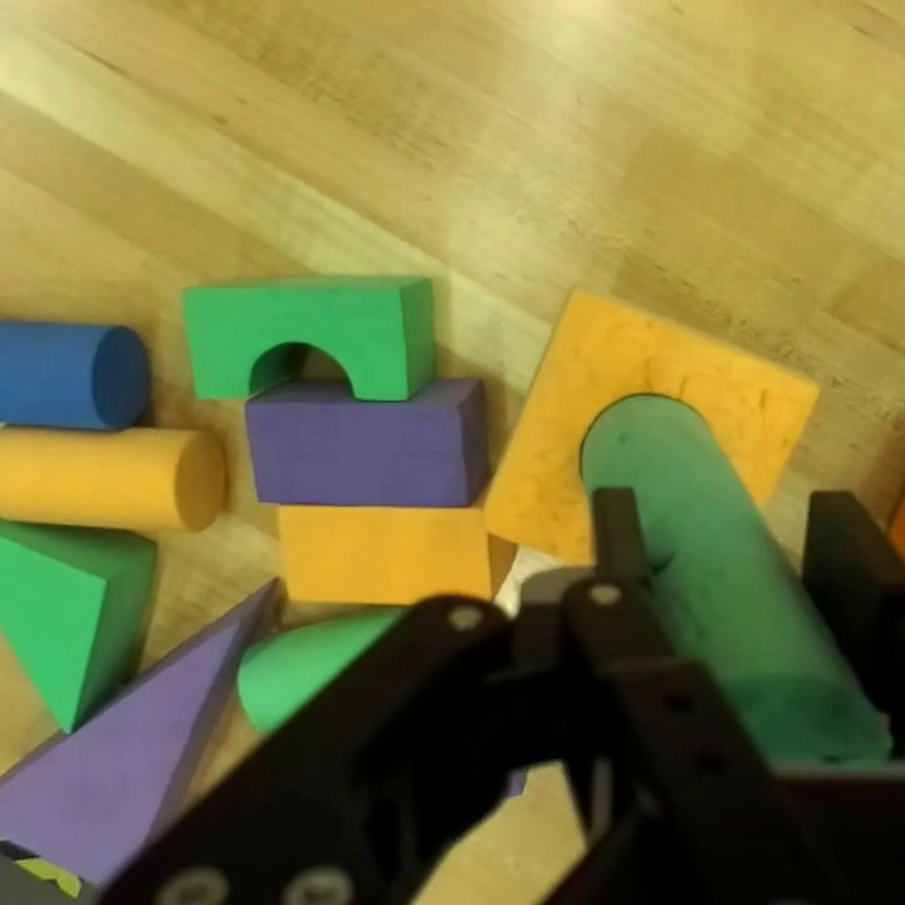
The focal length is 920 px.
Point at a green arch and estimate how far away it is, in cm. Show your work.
Position in the image: (298, 329)
Edges: (187, 338), (434, 338)
Size in pixels = 434 - 187 = 247 px
Actual size ≈ 8.0 cm
Depth = focal length · actual size / size in pixels = 920 · 8.0 / 247 = 29.8 cm
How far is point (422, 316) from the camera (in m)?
0.318
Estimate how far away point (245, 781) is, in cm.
8.9
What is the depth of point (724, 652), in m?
0.129
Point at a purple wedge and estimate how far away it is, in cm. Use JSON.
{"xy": [122, 754], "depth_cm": 35.6}
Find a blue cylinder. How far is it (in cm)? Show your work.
Position in the image: (14, 371)
Edges: (19, 426), (25, 321)
Size in pixels = √((25 - 19)² + (426 - 321)²) = 105 px
Actual size ≈ 3.7 cm
Depth = focal length · actual size / size in pixels = 920 · 3.7 / 105 = 32.4 cm
